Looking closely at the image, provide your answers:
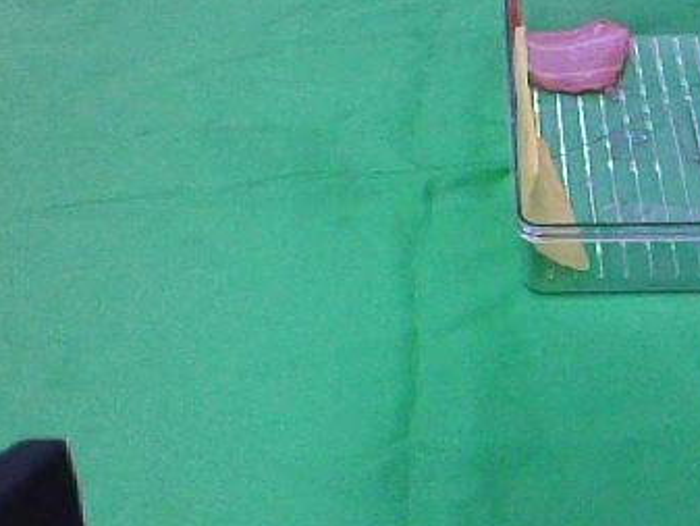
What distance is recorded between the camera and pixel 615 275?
0.428 m

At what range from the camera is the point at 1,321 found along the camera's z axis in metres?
0.459

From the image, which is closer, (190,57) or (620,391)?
(620,391)

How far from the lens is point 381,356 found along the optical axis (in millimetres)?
427

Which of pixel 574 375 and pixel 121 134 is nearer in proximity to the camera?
pixel 574 375

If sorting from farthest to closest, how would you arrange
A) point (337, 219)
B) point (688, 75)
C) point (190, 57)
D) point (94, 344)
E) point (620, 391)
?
point (190, 57) → point (688, 75) → point (337, 219) → point (94, 344) → point (620, 391)

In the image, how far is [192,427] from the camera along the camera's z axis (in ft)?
1.365

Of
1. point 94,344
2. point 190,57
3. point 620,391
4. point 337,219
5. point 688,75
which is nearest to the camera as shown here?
point 620,391

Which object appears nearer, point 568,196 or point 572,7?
point 568,196

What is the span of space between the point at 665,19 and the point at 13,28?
356 mm

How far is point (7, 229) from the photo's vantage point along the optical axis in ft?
1.616

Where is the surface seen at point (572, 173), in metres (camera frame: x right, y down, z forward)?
(0.106, -0.043, 0.480)

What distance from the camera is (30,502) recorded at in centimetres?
11.0

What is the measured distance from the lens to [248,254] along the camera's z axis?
0.468 metres

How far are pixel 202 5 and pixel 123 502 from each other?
29.9 cm

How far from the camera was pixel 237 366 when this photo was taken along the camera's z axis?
0.432 m

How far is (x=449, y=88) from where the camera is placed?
52.5 centimetres

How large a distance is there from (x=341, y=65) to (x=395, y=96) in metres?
0.038

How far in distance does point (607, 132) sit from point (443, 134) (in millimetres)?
81

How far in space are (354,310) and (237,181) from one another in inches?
3.84

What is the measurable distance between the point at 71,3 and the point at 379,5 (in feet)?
0.569

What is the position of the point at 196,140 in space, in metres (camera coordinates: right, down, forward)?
(-0.076, -0.061, 0.518)

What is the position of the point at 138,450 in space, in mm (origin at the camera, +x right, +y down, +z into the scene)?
(-81, 72, 413)
